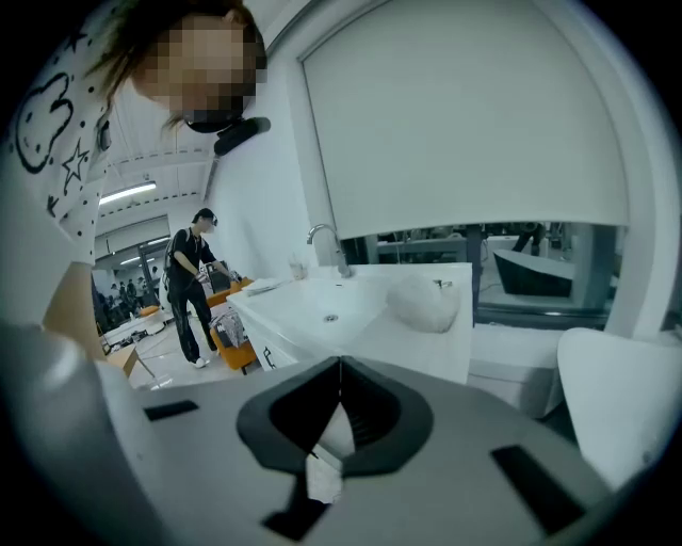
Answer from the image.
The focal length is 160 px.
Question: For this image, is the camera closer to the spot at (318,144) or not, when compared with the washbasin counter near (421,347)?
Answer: no

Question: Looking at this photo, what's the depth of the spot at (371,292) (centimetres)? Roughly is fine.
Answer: About 60 centimetres from the camera.

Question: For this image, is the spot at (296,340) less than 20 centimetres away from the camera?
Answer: no

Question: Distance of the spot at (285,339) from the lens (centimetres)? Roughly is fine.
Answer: Estimated at 32 centimetres.

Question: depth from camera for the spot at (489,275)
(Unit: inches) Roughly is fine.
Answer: 39 inches, roughly.

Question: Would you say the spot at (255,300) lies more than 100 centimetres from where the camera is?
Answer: no

